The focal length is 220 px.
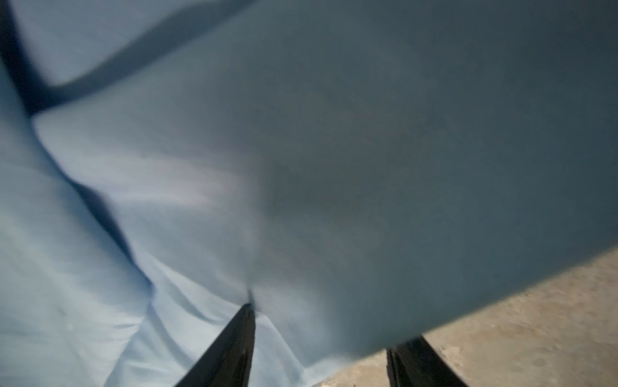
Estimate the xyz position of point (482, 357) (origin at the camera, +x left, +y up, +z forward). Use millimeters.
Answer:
(-75, -71, 99)

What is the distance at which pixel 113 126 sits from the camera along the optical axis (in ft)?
0.211

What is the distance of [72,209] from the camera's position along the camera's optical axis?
76 millimetres

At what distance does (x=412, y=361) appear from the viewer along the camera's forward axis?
2.57 inches

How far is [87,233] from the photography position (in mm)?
81

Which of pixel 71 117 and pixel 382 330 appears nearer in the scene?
pixel 71 117

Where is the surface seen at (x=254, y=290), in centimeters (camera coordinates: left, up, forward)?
(2.8, -4.2, 9.8)

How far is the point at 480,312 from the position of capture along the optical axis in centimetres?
8.8

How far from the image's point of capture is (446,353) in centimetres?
10.1

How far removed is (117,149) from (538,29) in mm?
118

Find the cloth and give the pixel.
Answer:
[301, 134]

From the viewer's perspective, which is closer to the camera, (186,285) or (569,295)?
(569,295)

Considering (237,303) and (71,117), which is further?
(237,303)

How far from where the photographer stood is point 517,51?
0.055 m

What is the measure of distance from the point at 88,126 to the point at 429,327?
14.0 centimetres

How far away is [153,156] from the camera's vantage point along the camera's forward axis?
0.217 feet

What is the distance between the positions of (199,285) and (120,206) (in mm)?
45

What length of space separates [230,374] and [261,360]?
0.207ft
